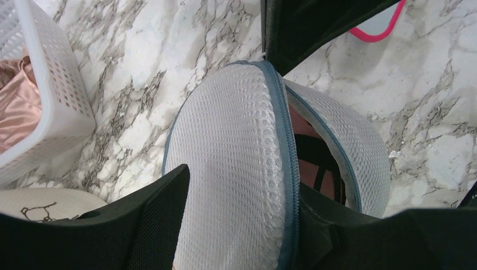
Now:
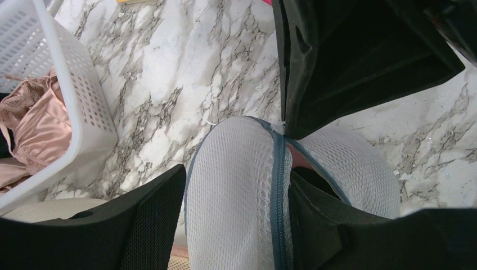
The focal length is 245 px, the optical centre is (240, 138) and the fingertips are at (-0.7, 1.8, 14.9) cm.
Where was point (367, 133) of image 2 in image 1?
[356, 110]
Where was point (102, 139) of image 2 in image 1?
[77, 122]
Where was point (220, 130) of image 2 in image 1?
[198, 93]
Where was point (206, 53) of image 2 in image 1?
[191, 35]
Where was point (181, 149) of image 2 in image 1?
[164, 134]
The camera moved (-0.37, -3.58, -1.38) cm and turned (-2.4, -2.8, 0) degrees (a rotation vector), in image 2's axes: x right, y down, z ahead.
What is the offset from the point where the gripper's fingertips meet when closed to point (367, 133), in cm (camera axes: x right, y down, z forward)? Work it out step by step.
In image 1: (356, 110)
Lens distortion: small
Without the rotation = (356, 110) rotated by (2.4, 2.8, 0) degrees = (372, 99)
Shift in y = 99 - 133 = -34 px
Pixels from centre = 99 - 138 = -39 px
Depth = (focal length * move down - pixels from centre * move ahead) / shift = (245 * (-3.58) - (-39) * (-1.38)) / (-34) = (-877.1 - 53.82) / (-34) = -930.92 / (-34) = 27.4 cm
Right of the camera = (x - centre x) * depth / focal length = (367 - 240) * 27.4 / 245 = 14.2 cm
Down from the camera = (y - centre y) * depth / focal length = (133 - 138) * 27.4 / 245 = -0.6 cm
Offset = (right, down, depth) - fingertips = (14.2, -0.6, 27.4) - (-0.7, 1.8, 14.9) = (14.9, -2.4, 12.5) cm
Between the fingers? no
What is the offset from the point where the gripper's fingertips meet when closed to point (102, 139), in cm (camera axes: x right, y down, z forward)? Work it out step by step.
In image 1: (77, 122)
Lens distortion: small
Without the rotation = (77, 122) rotated by (2.4, 2.8, 0) degrees = (93, 112)
Shift in y = 112 - 139 = -27 px
Pixels from centre = 112 - 138 = -26 px
Depth = (focal length * move down - pixels from centre * move ahead) / shift = (245 * (-3.58) - (-26) * (-1.38)) / (-27) = (-877.1 - 35.88) / (-27) = -912.98 / (-27) = 33.8 cm
Right of the camera: about -19.3 cm
Down from the camera: about 0.2 cm
Offset = (right, down, depth) - fingertips = (-19.3, 0.2, 33.8) - (-0.7, 1.8, 14.9) = (-18.6, -1.6, 18.9) cm
Between the fingers? no
